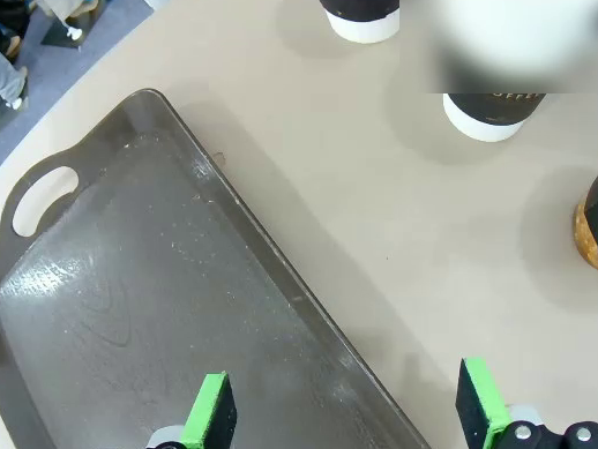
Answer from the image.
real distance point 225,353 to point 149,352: 60 millimeters.
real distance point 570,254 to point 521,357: 73 millimeters.
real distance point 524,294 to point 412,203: 93 millimeters.
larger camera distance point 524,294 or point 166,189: Point 166,189.
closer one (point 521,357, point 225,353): Point 521,357.
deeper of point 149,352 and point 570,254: Point 149,352.
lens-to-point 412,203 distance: 262 millimeters.
